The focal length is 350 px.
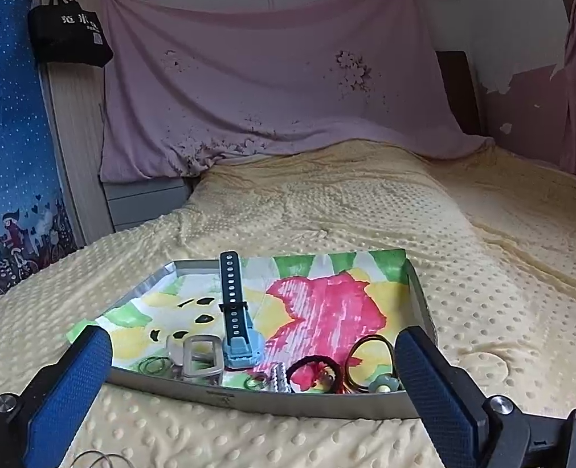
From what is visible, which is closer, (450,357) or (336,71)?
(450,357)

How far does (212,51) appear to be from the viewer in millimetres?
1570

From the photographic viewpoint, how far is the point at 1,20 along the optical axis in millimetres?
768

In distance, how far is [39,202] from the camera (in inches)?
38.91

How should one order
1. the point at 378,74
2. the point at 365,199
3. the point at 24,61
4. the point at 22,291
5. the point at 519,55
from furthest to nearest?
the point at 378,74 → the point at 519,55 → the point at 24,61 → the point at 365,199 → the point at 22,291

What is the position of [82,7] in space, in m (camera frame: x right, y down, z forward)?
(-0.989, -1.146, 1.253)

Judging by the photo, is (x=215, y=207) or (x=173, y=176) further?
(x=173, y=176)

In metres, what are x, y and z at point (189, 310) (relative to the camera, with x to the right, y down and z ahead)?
(-0.122, 0.097, 0.420)

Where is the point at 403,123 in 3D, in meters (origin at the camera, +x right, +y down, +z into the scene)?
(0.559, -0.519, 1.558)

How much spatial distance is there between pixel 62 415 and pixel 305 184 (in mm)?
1019

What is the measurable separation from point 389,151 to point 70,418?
4.211ft

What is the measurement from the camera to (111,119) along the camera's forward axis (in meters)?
1.459

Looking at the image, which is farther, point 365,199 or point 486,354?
point 365,199

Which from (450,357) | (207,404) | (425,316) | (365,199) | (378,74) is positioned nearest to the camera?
(207,404)

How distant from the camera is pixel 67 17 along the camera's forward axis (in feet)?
3.260

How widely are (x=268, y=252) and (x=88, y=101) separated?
53.46 inches

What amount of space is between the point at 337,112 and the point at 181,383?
1519 mm

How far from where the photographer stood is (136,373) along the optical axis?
260mm

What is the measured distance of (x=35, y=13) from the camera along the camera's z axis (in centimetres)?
90.3

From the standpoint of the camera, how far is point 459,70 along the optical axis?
1.497m

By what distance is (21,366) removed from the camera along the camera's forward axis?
297 mm

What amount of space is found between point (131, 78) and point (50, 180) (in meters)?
0.729

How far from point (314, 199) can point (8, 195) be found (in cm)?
94.7
